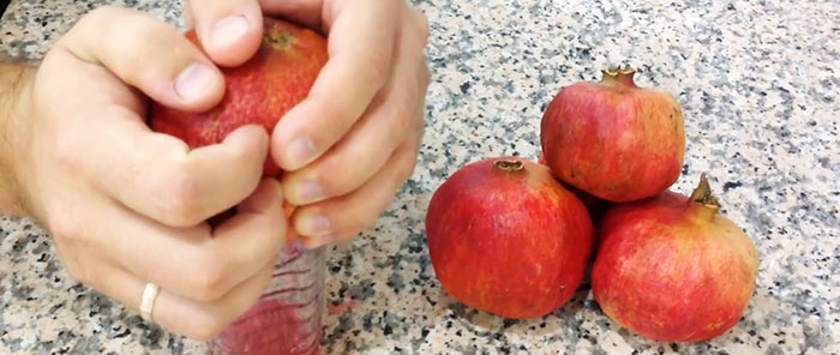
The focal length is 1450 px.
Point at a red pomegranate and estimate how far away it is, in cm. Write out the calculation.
Pixel: (673, 266)
Endpoints: (597, 252), (755, 282)
Size in the image = sqrt((755 - 597)^2 + (282 - 252)^2) = 161 px
True size ≈ 8.2 cm
Depth = focal length * true size / size in the image = 1450 * 8.2 / 161 = 73.9 cm
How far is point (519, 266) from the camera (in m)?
0.736
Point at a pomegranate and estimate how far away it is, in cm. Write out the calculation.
Pixel: (252, 94)
Endpoints: (190, 146), (319, 34)
Size in the image = sqrt((319 - 190)^2 + (146 - 34)^2) = 171 px
True size ≈ 7.5 cm
Depth = focal length * true size / size in the image = 1450 * 7.5 / 171 = 63.6 cm
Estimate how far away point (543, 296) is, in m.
0.747
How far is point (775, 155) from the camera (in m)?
0.910
